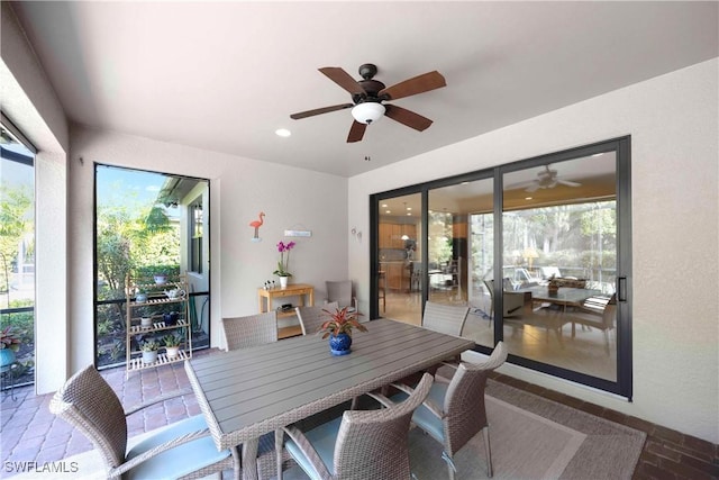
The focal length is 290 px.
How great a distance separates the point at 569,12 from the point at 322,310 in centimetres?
282

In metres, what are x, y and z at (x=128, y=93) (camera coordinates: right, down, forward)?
(-2.03, -1.29, 2.54)

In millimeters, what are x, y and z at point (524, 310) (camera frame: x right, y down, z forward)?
(1957, 842, 3432)

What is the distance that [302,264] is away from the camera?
5004 mm

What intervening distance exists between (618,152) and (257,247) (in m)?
4.44

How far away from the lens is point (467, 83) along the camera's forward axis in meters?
2.40

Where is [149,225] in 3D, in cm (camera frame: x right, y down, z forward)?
(-269, -19, 370)

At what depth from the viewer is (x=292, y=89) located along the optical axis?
2.46 metres

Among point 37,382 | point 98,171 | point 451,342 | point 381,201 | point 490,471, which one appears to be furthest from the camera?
point 381,201

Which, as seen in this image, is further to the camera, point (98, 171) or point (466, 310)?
point (98, 171)

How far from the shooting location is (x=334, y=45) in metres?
1.93

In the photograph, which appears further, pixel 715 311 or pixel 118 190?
pixel 118 190

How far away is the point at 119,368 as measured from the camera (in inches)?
137

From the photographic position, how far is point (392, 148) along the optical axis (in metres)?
4.01

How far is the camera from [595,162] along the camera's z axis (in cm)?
280

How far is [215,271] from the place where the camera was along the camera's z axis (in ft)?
13.5

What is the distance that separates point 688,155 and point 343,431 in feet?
10.3

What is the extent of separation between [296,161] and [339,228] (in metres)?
1.54

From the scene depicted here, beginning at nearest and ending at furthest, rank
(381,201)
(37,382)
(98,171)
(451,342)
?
(451,342) → (37,382) → (98,171) → (381,201)

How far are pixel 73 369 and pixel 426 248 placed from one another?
4.52 metres

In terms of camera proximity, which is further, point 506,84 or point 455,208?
point 455,208

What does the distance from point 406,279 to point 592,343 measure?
2.58 meters

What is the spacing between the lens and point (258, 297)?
443 centimetres
